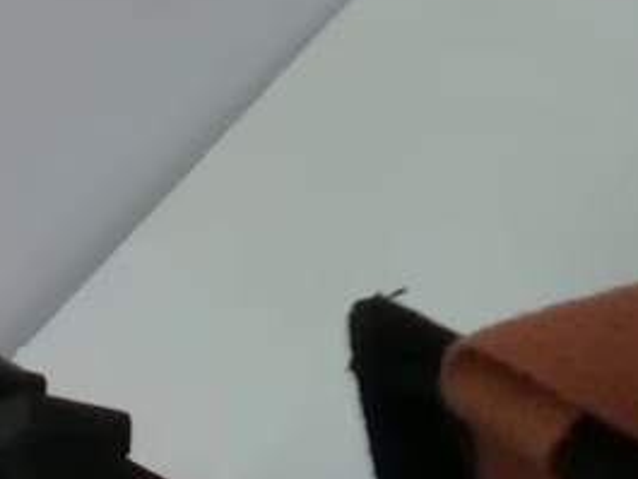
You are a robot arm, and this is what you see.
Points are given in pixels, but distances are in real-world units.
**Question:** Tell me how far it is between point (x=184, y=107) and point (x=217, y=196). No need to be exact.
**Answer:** 7 cm.

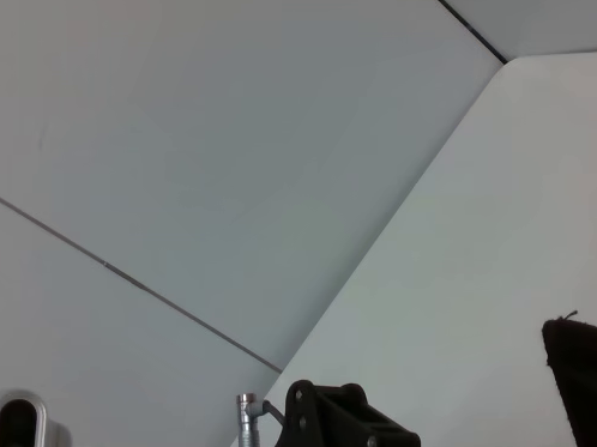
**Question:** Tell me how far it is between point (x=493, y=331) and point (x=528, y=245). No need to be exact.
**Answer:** 8 cm.

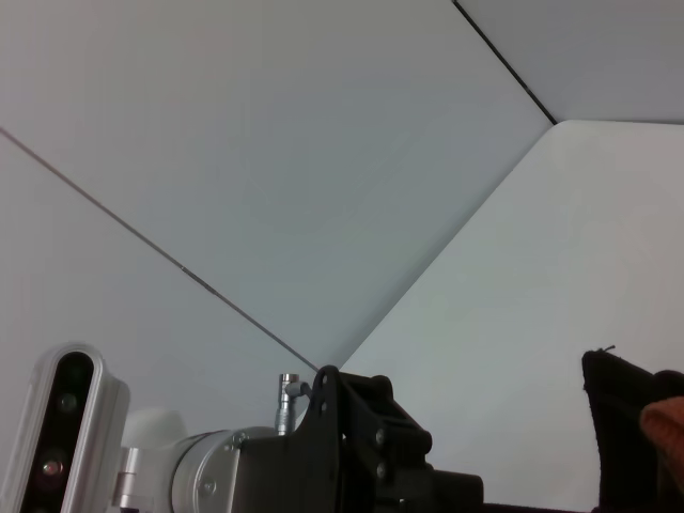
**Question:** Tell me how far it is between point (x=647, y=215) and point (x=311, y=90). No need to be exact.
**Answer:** 35 cm.

